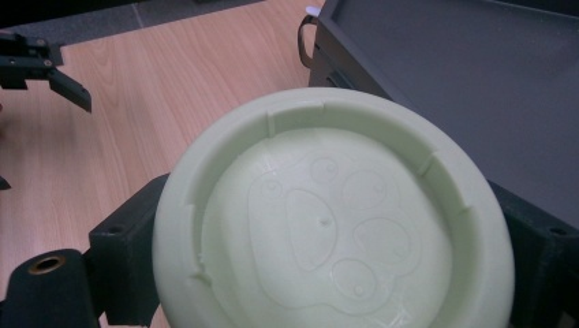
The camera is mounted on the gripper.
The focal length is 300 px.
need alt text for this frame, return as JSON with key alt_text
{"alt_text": "A round pale plastic item with a raised paw-like outline, close to the camera above a wood-grain table, with a dark grey tray-like object at the right."}

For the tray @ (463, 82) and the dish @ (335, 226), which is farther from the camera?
The tray

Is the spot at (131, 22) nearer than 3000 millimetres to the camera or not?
Yes

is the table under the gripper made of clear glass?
No, it has a wood-grain surface.

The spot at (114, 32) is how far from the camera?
1359 millimetres

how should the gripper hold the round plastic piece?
Grip it gently by opposite sides of the outer rim so it doesn't slip or deform.

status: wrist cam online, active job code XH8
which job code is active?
The active job code is XH8.

